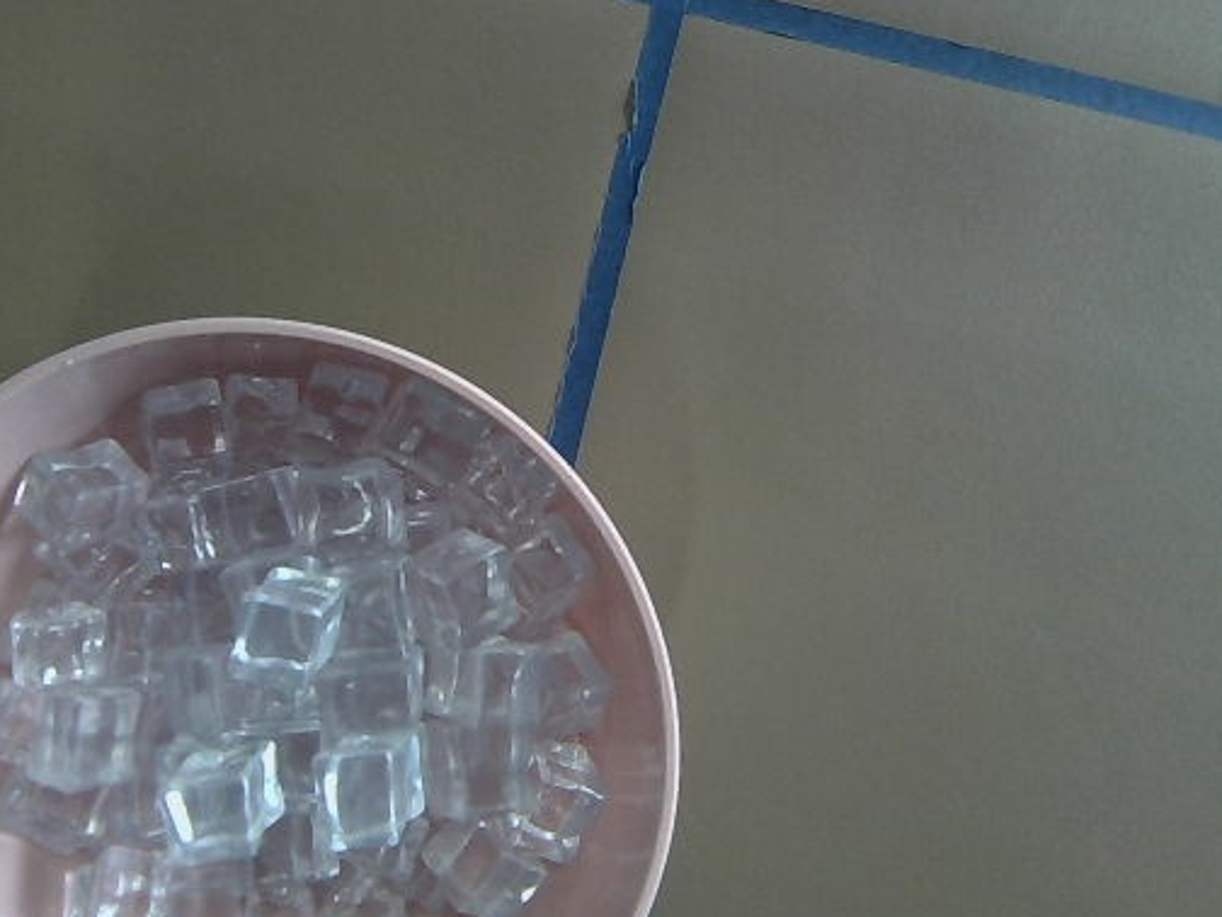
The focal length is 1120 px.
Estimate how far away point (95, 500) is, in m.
0.299
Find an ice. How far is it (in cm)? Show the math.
Pixel: (369, 775)
Edge pixels: (322, 795), (421, 785)
Apparent span = sqrt((421 - 322)^2 + (795 - 785)^2) = 100 px
True span: about 2.7 cm
Depth = focal length * true span / apparent span = 1120 * 2.7 / 100 = 30.2 cm
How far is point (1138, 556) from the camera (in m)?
0.355
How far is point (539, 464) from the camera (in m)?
0.275
